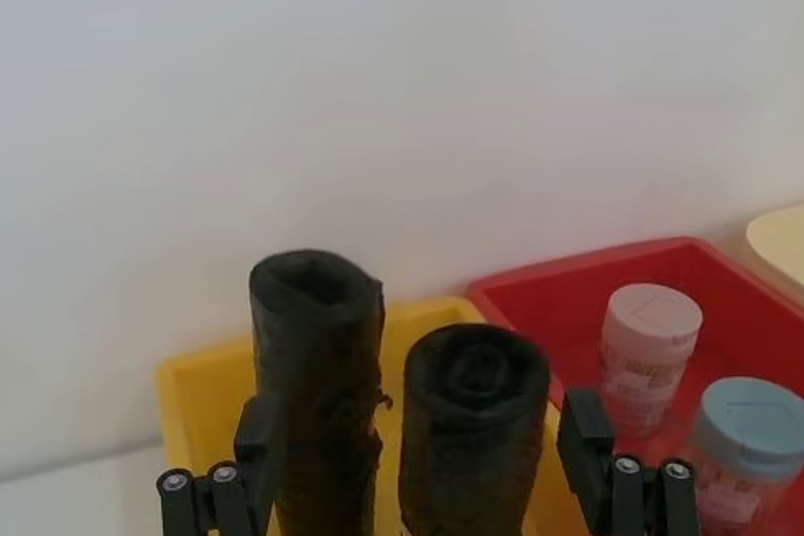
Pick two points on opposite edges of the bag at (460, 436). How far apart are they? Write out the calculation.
Actual span ≈ 4.4 cm
Edge pixels: (402, 434), (545, 441)
Span in pixels = √((545 - 402)² + (441 - 434)²) = 143 px
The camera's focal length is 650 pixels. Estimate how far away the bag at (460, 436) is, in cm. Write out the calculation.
Depth = focal length · actual span / span in pixels = 650 · 4.4 / 143 = 20.0 cm
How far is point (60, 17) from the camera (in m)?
0.24
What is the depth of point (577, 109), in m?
0.37
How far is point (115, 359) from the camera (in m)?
0.35
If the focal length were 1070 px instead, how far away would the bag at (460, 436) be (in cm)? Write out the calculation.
Depth = focal length · actual span / span in pixels = 1070 · 4.4 / 143 = 32.9 cm
